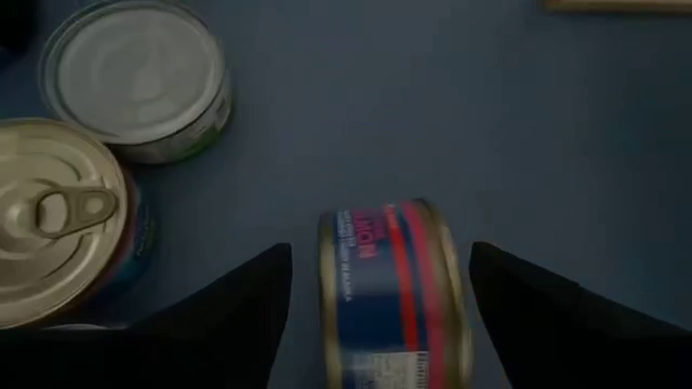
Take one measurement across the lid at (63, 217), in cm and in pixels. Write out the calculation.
Physical size ~ 7.6 cm
Edges: (63, 124), (63, 305)
Size in pixels = 305 - 124 = 181 px
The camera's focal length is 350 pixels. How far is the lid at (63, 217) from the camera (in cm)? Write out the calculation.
Distance = focal length * physical size / size in pixels = 350 * 7.6 / 181 = 14.7 cm
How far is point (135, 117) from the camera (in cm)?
16.8
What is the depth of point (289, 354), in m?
0.18
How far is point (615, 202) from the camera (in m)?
0.23
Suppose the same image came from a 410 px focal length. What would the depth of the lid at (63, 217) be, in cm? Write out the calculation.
Distance = focal length * physical size / size in pixels = 410 * 7.6 / 181 = 17.2 cm
